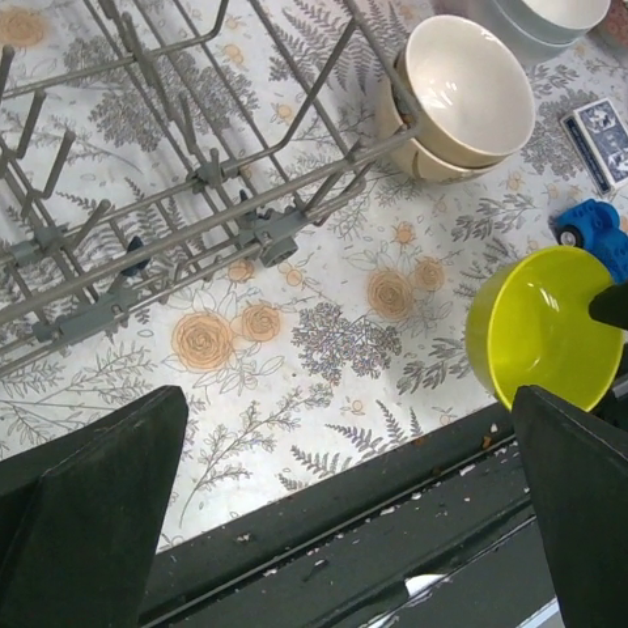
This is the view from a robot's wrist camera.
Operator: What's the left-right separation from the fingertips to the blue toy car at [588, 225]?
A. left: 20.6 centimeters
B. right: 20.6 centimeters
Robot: B. right: 20.6 centimeters
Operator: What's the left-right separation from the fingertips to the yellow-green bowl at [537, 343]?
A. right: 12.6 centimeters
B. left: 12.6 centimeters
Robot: A. right: 12.6 centimeters
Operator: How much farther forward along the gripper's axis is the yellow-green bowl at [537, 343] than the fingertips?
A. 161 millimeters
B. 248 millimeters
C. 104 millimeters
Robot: A. 161 millimeters
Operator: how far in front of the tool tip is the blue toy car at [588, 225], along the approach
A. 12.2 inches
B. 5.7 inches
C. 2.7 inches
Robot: A. 12.2 inches
